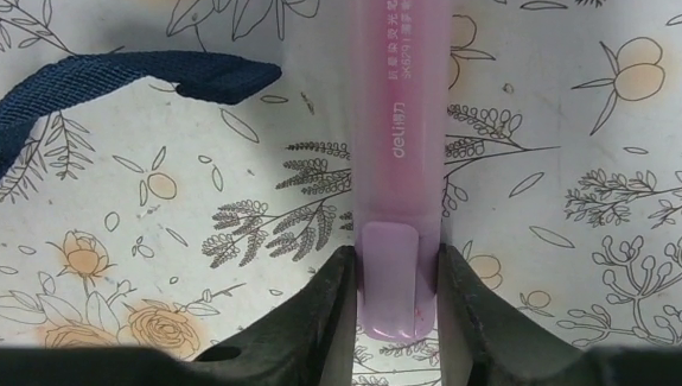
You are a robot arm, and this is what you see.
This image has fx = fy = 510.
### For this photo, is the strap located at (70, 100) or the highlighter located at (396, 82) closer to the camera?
the highlighter

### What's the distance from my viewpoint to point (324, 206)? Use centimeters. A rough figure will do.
15 centimeters

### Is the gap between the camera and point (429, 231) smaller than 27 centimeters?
yep

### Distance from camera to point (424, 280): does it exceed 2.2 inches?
yep

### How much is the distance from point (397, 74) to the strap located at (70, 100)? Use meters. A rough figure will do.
0.09 meters

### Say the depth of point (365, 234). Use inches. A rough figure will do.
5 inches

